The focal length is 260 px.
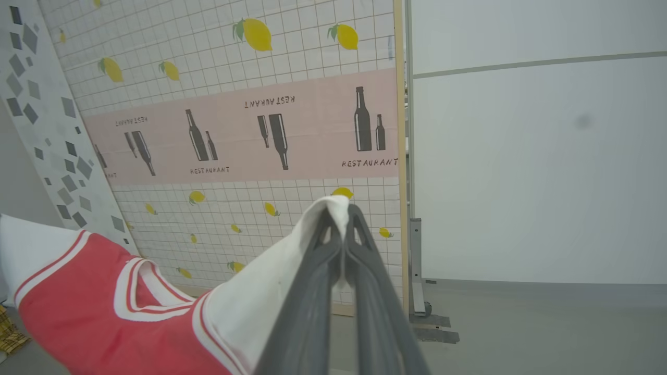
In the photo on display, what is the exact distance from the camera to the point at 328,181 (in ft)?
2.829

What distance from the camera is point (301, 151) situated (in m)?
0.847

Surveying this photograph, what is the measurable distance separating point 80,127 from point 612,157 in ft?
6.524

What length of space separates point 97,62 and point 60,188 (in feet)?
2.545

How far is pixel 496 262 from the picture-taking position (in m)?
1.013

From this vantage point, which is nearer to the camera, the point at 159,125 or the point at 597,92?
the point at 597,92

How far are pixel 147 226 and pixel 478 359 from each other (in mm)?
1435

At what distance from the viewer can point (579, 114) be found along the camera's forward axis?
30.58 inches

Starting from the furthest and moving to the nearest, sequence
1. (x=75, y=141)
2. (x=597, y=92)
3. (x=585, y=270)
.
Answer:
(x=75, y=141)
(x=585, y=270)
(x=597, y=92)

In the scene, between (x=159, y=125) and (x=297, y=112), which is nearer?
(x=297, y=112)

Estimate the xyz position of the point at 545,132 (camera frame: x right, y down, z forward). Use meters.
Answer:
(0.685, -0.173, 0.818)

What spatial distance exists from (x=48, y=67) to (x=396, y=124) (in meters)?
1.373

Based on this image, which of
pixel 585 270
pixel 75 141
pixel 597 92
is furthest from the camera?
pixel 75 141

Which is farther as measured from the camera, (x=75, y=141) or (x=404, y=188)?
(x=75, y=141)

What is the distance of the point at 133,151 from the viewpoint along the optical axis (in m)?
1.019

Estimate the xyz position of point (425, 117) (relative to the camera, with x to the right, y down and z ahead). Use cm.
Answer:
(32.0, -23.8, 89.1)

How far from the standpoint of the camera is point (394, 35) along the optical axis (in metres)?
0.670

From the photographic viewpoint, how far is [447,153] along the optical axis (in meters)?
0.915

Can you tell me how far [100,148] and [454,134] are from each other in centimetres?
141.7

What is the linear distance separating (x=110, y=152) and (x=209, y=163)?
0.494 metres

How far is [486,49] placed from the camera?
2.576ft

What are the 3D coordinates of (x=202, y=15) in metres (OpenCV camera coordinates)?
(-0.397, -0.515, 0.761)

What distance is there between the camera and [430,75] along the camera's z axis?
846 mm
